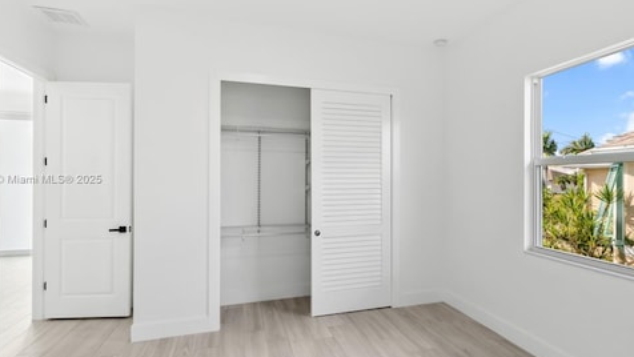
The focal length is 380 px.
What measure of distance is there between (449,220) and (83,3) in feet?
11.8

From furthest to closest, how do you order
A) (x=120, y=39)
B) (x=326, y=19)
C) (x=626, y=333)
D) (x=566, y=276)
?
(x=120, y=39) > (x=326, y=19) > (x=566, y=276) > (x=626, y=333)

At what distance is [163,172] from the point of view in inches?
123

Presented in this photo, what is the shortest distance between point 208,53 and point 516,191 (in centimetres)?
269

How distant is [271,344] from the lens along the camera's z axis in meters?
2.90

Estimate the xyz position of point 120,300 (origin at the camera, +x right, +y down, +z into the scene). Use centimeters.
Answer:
(-173, 109, 357)

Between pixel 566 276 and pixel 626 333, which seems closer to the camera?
pixel 626 333

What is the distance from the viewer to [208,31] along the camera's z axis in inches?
126

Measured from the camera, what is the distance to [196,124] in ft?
10.4

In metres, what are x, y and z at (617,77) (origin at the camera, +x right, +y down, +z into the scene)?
(1.78, -0.60, 2.06)

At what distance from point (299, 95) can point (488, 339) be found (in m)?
2.90

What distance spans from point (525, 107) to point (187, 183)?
269 centimetres

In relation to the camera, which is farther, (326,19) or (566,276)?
(326,19)

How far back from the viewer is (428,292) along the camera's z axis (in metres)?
3.68

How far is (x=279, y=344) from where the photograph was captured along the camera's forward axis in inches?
114

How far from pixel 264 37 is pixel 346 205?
1652 mm

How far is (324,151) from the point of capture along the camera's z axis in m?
3.45

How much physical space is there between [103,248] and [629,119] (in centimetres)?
411

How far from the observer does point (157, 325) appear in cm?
309

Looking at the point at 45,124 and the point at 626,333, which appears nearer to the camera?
the point at 626,333

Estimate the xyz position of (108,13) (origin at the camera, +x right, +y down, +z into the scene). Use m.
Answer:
(-1.66, -1.33, 3.25)

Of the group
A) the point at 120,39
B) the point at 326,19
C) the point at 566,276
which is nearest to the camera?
the point at 566,276

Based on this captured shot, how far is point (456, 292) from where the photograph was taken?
138 inches
